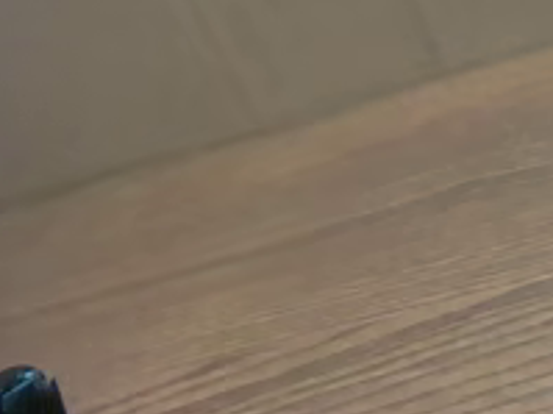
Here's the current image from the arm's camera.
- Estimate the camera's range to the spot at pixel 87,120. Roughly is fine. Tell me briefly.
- Looking through the camera, the spot at pixel 87,120 is about 73 cm away.
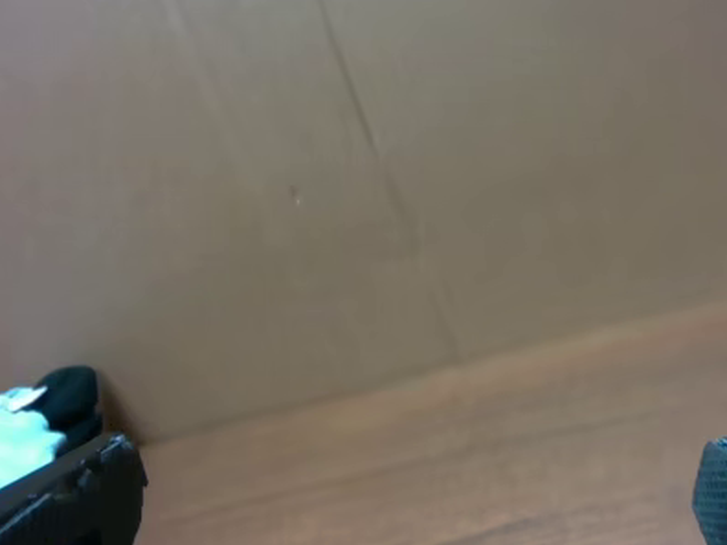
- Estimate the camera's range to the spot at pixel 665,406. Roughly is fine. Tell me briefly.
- Looking through the camera, the spot at pixel 665,406 is about 46 cm away.
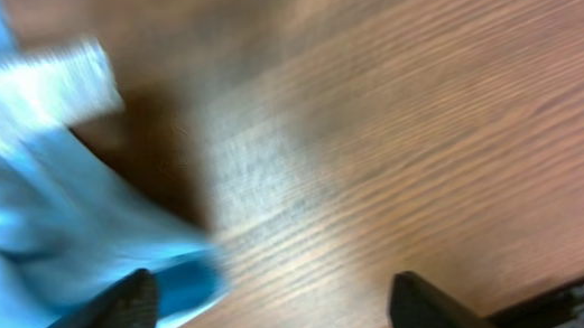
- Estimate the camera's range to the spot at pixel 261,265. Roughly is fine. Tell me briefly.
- Looking through the camera, the spot at pixel 261,265 is about 22 cm away.
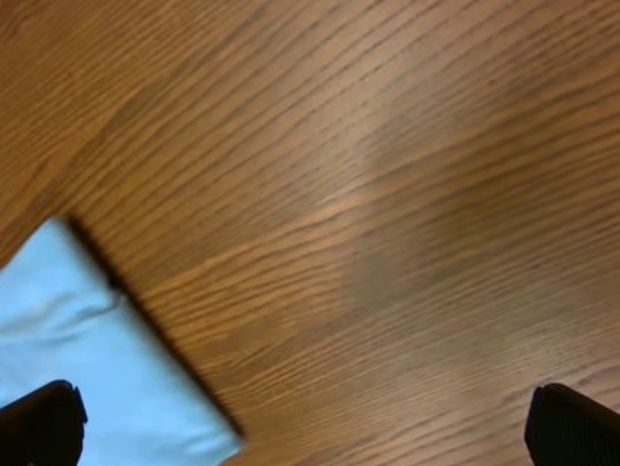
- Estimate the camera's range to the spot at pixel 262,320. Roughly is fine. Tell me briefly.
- Looking through the camera, the spot at pixel 262,320 is about 33 cm away.
